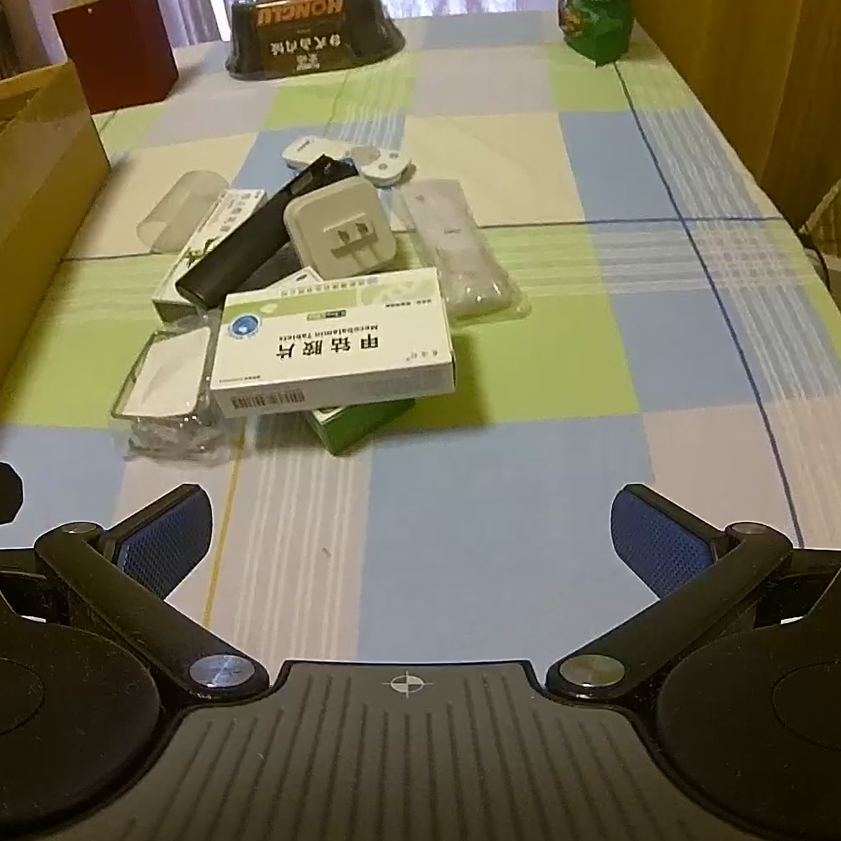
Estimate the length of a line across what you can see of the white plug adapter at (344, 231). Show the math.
True span: about 6.3 cm
Edges: (296, 250), (387, 216)
Span in the image = sqrt((387 - 296)^2 + (250 - 216)^2) = 97 px
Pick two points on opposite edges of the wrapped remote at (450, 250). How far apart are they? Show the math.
True span: about 4.4 cm
Edges: (426, 261), (484, 235)
Span in the image = sqrt((484 - 426)^2 + (261 - 235)^2) = 64 px
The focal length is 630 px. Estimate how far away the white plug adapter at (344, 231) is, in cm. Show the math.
Depth = focal length * true span / span in the image = 630 * 6.3 / 97 = 40.9 cm
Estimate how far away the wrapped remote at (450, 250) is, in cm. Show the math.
Depth = focal length * true span / span in the image = 630 * 4.4 / 64 = 43.3 cm
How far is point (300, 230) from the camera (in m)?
0.394
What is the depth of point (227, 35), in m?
1.559
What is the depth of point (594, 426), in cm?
33.0
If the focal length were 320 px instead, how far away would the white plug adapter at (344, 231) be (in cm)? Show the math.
Depth = focal length * true span / span in the image = 320 * 6.3 / 97 = 20.8 cm
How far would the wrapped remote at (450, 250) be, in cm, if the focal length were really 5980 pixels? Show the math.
Depth = focal length * true span / span in the image = 5980 * 4.4 / 64 = 411.1 cm
